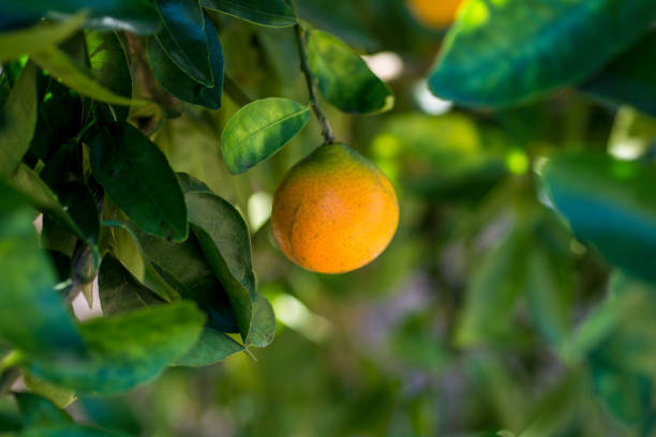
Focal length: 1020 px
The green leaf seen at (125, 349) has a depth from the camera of 43 centimeters.
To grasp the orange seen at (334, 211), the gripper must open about 7 centimeters.
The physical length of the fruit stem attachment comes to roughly 7 centimeters.
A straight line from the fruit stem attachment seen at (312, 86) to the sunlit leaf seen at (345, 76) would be 2 centimeters long.
